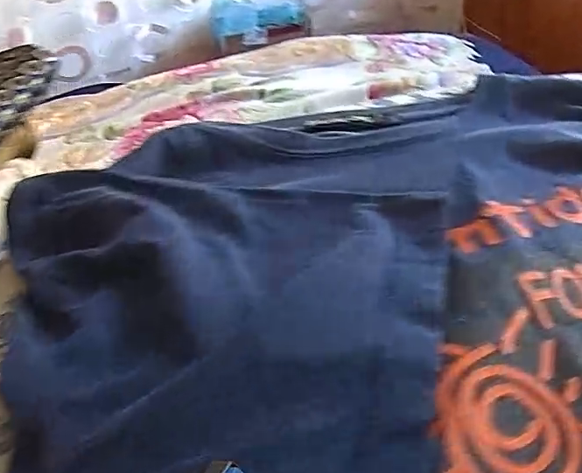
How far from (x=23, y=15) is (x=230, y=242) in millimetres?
1907

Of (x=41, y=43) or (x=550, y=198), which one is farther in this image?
(x=41, y=43)

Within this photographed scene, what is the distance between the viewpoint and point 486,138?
0.966 ft

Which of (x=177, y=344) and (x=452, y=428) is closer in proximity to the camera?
(x=452, y=428)

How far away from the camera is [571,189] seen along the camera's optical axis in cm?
24.9

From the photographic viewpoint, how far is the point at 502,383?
0.16 metres

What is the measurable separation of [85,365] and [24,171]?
174mm

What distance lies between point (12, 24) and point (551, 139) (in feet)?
6.42

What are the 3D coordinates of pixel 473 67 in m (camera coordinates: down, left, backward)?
(-0.420, -0.415, -1.210)

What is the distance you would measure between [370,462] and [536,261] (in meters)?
0.11

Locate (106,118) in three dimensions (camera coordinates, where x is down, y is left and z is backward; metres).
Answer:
(-0.268, 0.415, -1.133)

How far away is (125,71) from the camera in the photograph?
6.230 feet

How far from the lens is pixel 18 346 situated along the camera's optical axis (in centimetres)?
19.6

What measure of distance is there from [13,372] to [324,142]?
0.657 ft

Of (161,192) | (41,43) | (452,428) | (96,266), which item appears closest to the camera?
(452,428)

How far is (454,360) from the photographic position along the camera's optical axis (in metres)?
0.17

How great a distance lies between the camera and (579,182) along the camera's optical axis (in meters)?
0.26

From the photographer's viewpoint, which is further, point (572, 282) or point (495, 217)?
point (495, 217)

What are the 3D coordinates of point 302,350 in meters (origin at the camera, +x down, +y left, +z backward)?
(0.037, -0.003, -0.177)

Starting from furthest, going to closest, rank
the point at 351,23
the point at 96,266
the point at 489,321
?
the point at 351,23
the point at 96,266
the point at 489,321

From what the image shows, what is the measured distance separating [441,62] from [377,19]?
35.08 inches

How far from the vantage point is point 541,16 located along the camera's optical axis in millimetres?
1655

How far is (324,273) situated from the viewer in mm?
208
